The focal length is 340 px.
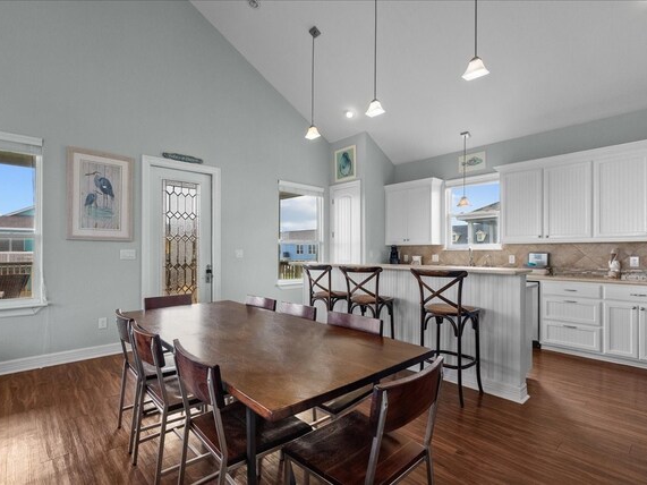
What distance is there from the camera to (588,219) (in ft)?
13.7

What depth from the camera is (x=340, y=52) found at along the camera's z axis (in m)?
4.48

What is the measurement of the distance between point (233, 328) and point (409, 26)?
3.81 m

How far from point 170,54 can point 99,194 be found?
203cm

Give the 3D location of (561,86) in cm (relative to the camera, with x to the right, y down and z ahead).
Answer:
(275, -180, 406)

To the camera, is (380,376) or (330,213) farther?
(330,213)

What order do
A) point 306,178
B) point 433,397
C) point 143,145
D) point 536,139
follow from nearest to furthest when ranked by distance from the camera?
1. point 433,397
2. point 143,145
3. point 536,139
4. point 306,178

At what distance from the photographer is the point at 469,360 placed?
3.16 meters

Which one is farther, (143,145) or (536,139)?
(536,139)

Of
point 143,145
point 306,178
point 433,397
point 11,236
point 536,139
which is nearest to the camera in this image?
point 433,397

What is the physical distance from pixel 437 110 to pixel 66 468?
5338 millimetres

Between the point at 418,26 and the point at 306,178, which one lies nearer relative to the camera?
the point at 418,26

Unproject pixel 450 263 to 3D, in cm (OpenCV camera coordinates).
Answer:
(205, 34, 564)

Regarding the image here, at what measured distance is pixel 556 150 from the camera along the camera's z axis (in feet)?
15.3

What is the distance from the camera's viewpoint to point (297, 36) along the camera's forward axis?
4483mm

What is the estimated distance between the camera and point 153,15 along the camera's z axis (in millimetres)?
4189

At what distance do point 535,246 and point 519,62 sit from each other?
236 centimetres

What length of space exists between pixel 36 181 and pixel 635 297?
630 centimetres

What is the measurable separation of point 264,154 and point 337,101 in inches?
54.4

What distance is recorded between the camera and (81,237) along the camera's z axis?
364 cm

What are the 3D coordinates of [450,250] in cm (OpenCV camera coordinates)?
(206, 14, 566)

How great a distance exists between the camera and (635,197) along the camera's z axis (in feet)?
12.8

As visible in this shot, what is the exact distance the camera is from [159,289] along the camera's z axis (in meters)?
4.21
